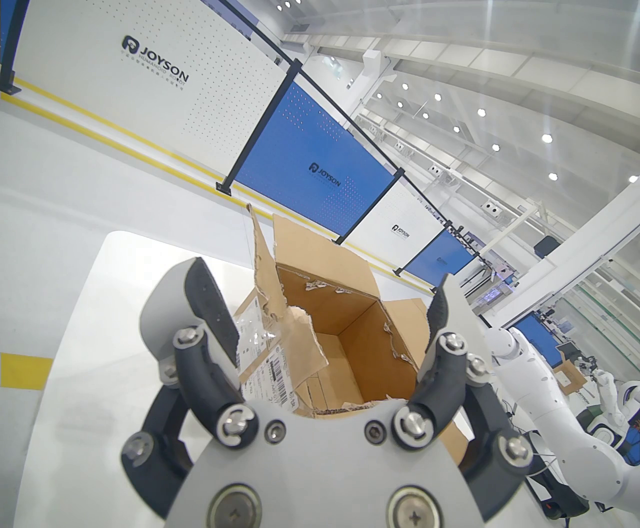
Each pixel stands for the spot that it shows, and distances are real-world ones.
(1) Distance from pixel <335, 176> to pixel <579, 136>? Roughly is fine. Don't use digits.
Solution: seven hundred nine centimetres
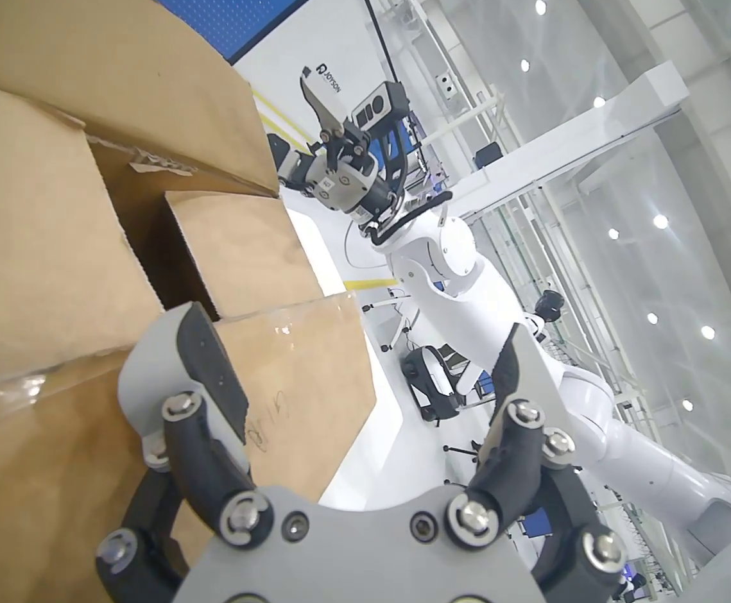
(2) Distance from pixel <361, 55> to pixel <564, 505>? Roughly is fine. Don't use digits.
Solution: three hundred nine centimetres
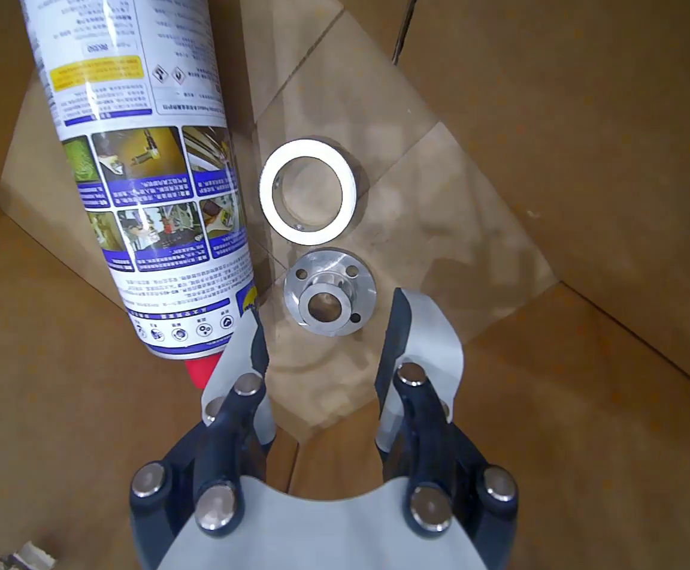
(3) Distance from pixel <327, 497> to pixel <442, 449>? Roughly is fine. Don't use digits.
Solution: fifteen centimetres
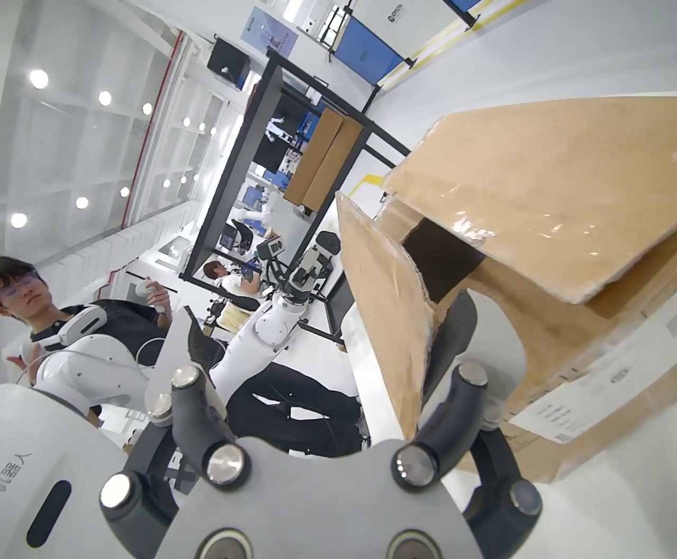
(4) Distance from pixel <536, 48> to pixel <527, 425>? Roughly is fine. Don't use digits.
Solution: two hundred fourteen centimetres
